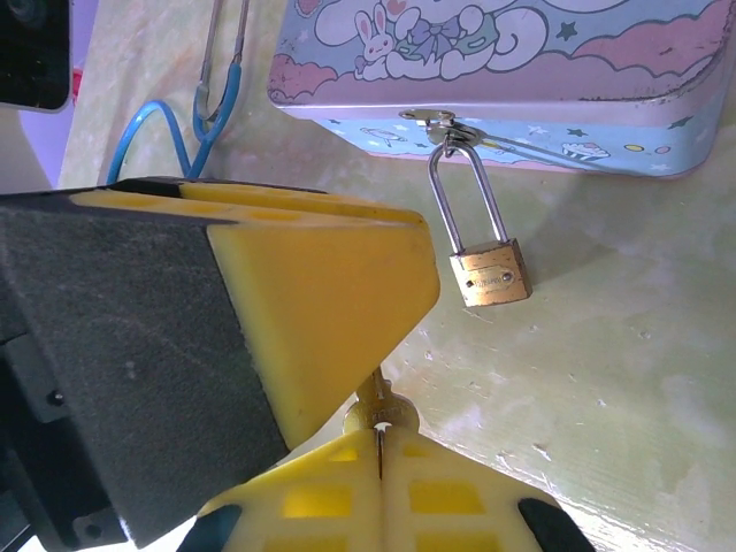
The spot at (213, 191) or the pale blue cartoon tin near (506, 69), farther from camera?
The pale blue cartoon tin near (506, 69).
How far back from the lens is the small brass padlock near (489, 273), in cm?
Roughly 19.3 cm.
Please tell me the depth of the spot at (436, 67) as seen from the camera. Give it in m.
Roughly 0.155 m.
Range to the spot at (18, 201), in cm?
Roughly 6.3 cm.
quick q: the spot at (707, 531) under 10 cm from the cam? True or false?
False.
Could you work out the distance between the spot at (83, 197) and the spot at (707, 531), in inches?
Roughly 8.2 in.
